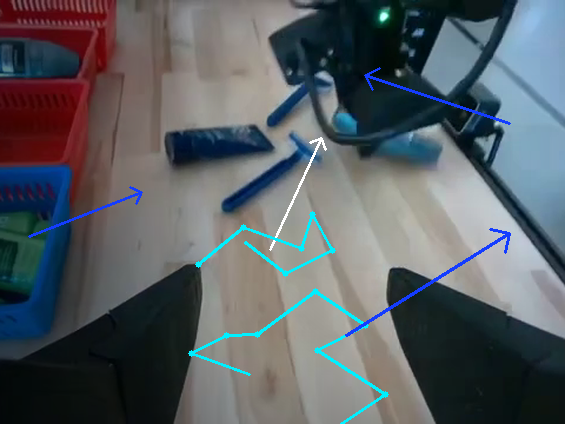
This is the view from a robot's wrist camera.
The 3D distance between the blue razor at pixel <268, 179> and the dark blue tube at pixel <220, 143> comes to 5.9 cm.
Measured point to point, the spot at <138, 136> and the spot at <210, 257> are 16.1 cm apart.
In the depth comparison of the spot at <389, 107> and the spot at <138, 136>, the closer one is the spot at <389, 107>.
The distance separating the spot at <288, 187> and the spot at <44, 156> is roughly 22.8 cm.
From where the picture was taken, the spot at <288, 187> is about 35.0 cm away.
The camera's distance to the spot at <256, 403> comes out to 23.4 cm.
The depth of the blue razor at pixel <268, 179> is 34.9 cm.
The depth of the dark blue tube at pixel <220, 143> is 36.0 cm.
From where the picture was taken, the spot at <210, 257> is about 29.5 cm away.
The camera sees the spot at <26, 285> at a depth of 23.9 cm.
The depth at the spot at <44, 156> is 33.9 cm.
